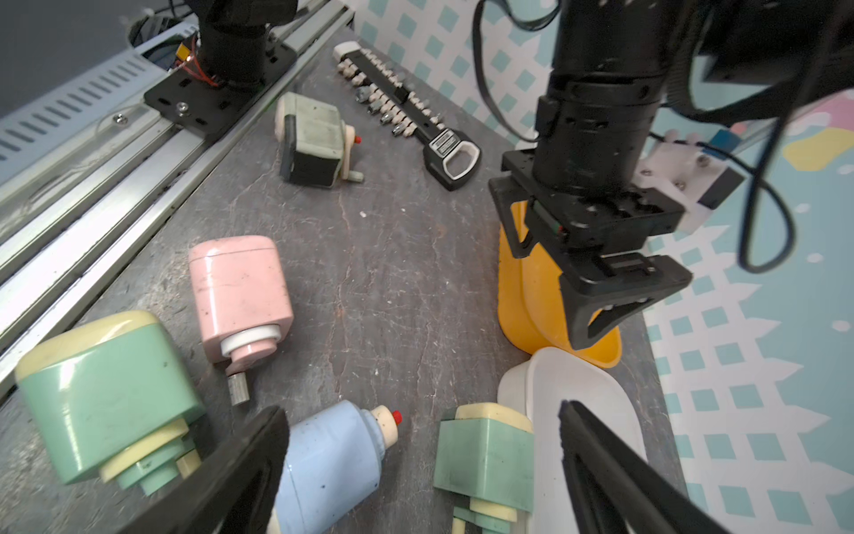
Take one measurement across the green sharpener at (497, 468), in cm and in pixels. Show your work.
Actual span ≈ 8.5 cm
Edge pixels: (435, 468), (533, 468)
Span in the image = 533 - 435 = 98 px
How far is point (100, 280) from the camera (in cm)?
22.8
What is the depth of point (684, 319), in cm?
55.1
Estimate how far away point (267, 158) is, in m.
0.339
